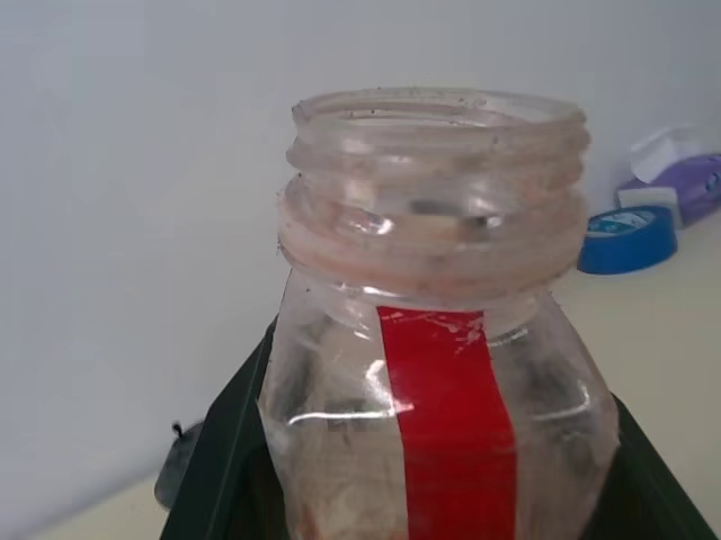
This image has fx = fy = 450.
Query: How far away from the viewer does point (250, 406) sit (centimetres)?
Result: 6.7 centimetres
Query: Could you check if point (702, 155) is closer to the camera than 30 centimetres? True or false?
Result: false
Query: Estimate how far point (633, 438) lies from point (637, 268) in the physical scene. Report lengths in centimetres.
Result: 52.7 centimetres
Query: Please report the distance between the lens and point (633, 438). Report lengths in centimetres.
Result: 7.1 centimetres
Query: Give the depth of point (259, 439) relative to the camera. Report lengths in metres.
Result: 0.065 metres
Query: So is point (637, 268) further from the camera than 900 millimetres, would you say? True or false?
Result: false
